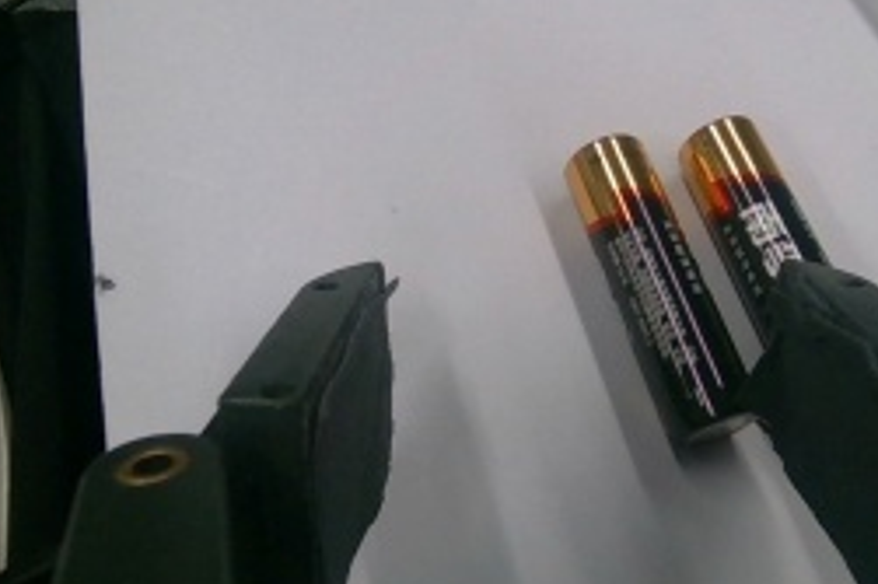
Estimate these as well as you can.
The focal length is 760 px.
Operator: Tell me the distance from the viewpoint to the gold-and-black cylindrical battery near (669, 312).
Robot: around 11.2 cm
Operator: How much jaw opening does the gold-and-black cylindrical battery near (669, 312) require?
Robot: around 1.2 cm
